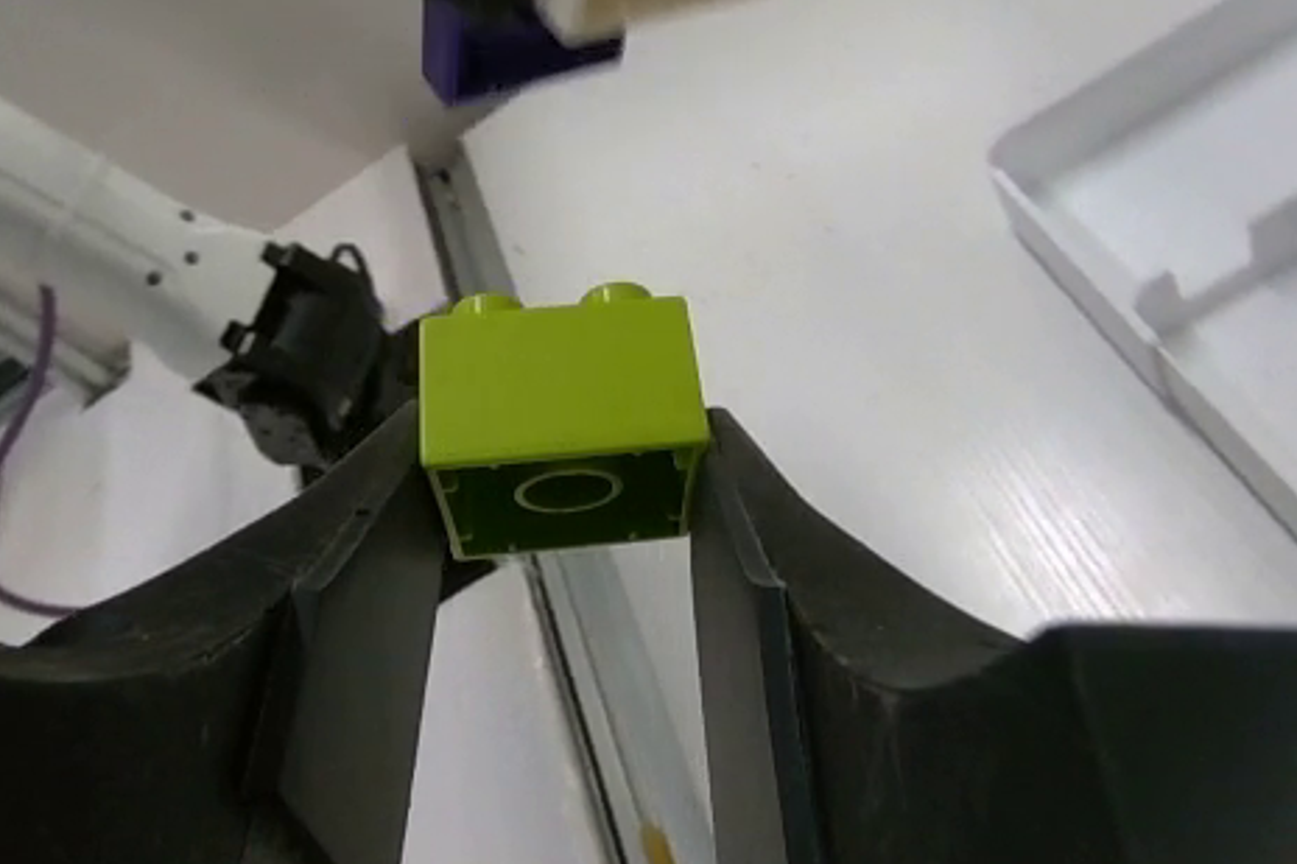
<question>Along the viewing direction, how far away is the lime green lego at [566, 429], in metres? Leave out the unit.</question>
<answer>0.14</answer>
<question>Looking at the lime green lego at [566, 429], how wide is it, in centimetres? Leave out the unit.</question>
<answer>3</answer>
